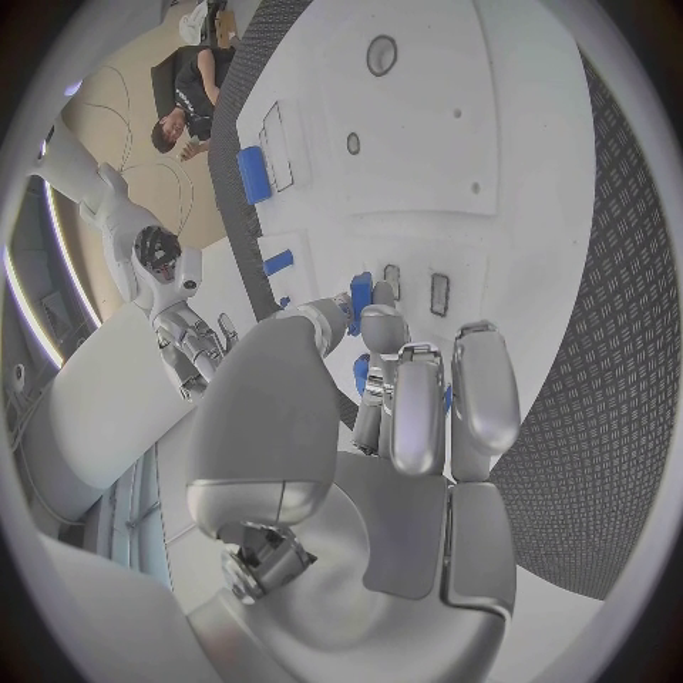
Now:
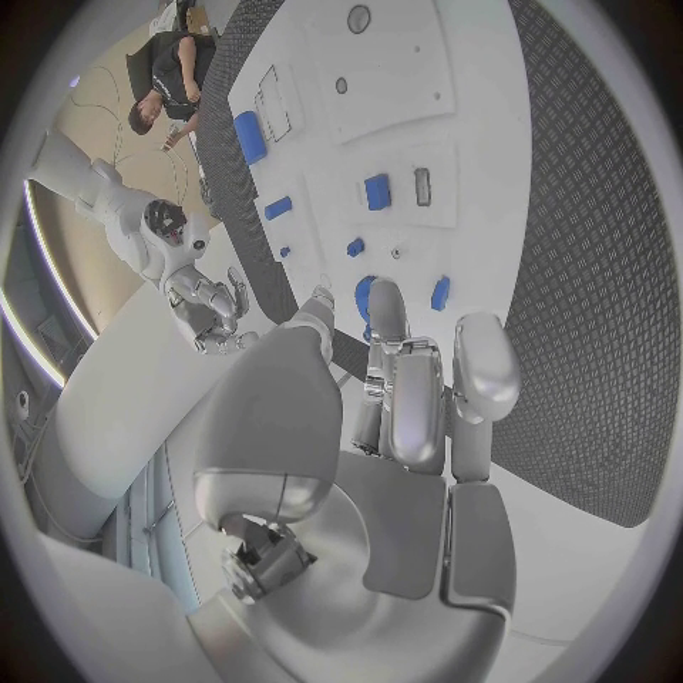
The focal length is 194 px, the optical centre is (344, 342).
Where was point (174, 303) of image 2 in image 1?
[161, 344]
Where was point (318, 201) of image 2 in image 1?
[320, 267]
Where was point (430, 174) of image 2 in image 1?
[450, 283]
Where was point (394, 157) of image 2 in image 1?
[410, 250]
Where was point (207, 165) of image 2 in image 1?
[218, 190]
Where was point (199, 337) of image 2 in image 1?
[186, 385]
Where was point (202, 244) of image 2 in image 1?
[194, 284]
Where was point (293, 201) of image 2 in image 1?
[295, 257]
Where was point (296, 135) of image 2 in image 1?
[300, 189]
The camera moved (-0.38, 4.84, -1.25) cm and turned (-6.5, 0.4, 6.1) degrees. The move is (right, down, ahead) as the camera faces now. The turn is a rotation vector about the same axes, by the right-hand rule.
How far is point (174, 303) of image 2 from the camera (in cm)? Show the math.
Match in image 1: (161, 344)
Lens distortion: too large to triangulate
Depth ≈ 20.5 cm
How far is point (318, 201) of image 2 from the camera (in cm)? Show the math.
Match in image 1: (320, 267)
Lens distortion: too large to triangulate
Depth ≈ 19.7 cm
